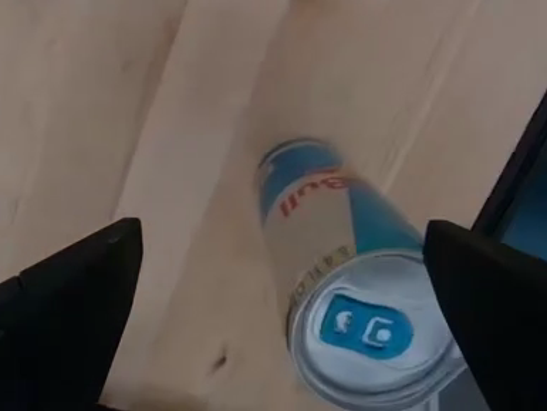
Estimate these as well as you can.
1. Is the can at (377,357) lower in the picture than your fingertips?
Yes.
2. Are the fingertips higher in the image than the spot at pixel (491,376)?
Yes.
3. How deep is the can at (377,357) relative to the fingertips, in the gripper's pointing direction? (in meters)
0.005 meters along the approach axis.
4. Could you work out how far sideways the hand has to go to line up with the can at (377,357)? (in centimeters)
2.7 centimeters to the right.
